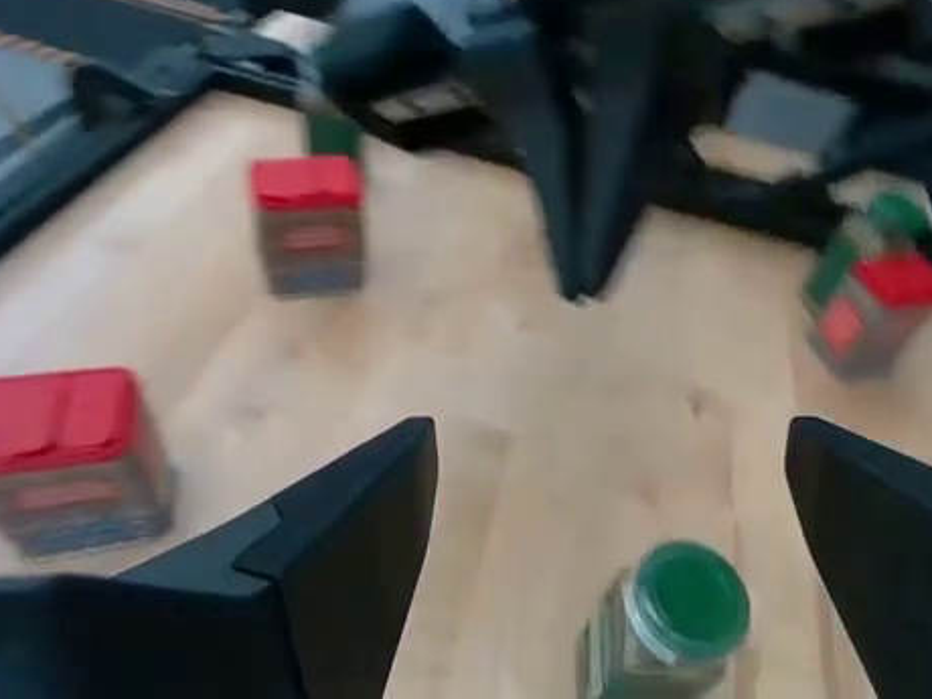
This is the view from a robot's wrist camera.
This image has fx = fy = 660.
Relative to the red box at (49, 448), the green-lidded jar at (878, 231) in camera depth is farther.
With respect to the fingertips, the green lid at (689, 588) shows up on the right side of the frame.
toward the green-lidded jar, the camera-relative depth direction for the green lid: farther
Carrying the green-lidded jar to the green lid means a horizontal move to the left in the frame.
Sliding the green lid over to the red box at (49, 448) would move it in the image in this vertical direction: up.
